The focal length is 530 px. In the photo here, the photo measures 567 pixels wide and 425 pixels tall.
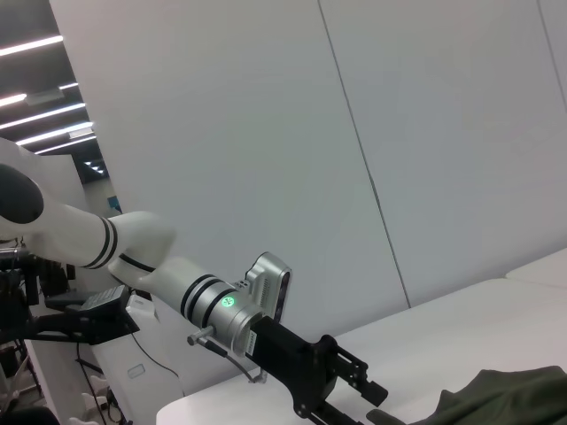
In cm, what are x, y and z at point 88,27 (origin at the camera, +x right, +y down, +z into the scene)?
(-29.9, -28.0, 80.7)

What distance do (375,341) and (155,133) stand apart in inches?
17.94

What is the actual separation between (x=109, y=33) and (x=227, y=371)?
54.8 cm

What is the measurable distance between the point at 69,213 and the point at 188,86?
0.37 metres

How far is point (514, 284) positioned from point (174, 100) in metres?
0.60

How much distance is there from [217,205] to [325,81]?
27.3cm

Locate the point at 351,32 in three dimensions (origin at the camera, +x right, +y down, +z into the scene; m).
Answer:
(0.103, -0.304, 0.897)

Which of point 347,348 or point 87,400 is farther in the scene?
point 87,400

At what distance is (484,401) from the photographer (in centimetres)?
50.4

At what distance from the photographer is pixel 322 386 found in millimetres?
500

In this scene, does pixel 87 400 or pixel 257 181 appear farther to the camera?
pixel 87 400

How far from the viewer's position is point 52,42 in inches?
168.97

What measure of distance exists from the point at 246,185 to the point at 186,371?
30.4 centimetres

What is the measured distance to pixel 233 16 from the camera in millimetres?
852

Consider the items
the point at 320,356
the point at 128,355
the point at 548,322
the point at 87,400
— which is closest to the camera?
the point at 320,356

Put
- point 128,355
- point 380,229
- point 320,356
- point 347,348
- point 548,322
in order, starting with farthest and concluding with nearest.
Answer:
point 128,355
point 380,229
point 347,348
point 548,322
point 320,356

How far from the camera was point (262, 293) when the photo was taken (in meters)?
0.62

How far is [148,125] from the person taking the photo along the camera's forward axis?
0.82 m

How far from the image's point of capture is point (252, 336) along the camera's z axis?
1.748 feet

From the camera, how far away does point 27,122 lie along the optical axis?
504.7cm

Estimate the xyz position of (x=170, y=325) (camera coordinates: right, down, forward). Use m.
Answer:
(-0.182, 0.170, 0.829)

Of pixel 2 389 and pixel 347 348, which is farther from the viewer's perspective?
pixel 2 389

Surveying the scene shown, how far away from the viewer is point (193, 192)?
83.7cm
